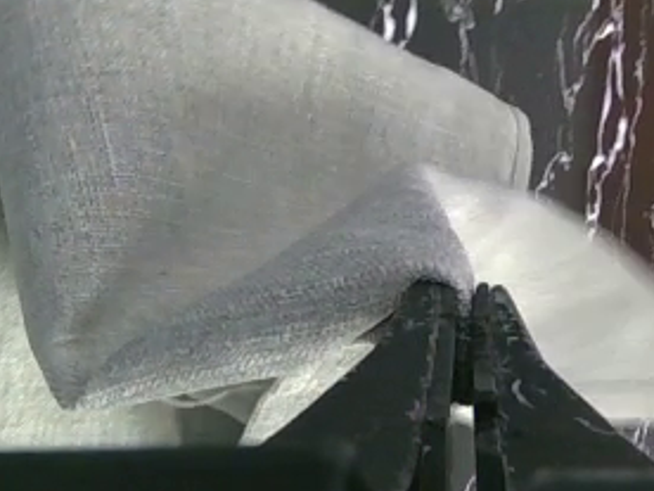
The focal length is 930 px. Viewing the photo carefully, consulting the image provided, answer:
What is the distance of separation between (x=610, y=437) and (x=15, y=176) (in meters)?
0.175

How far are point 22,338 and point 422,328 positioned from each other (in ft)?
0.529

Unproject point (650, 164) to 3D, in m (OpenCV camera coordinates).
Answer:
(0.206, -0.051, 0.567)

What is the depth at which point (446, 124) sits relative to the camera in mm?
371

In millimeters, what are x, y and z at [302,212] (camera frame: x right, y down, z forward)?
(-7, -11, 295)

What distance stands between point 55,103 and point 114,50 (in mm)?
24

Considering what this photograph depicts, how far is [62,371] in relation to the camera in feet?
0.679

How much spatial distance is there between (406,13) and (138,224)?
0.534 feet

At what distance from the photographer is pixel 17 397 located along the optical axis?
0.821 ft

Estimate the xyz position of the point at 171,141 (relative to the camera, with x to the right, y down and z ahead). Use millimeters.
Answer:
(-41, -28, 257)

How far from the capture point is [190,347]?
0.609 ft

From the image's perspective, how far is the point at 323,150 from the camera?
1.021 feet

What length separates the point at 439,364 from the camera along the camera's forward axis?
0.103 m

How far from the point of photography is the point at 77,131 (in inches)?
9.22

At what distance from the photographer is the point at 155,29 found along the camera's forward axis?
0.846 feet

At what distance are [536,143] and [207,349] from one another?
30.1 centimetres

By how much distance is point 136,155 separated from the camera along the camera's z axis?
0.807 feet
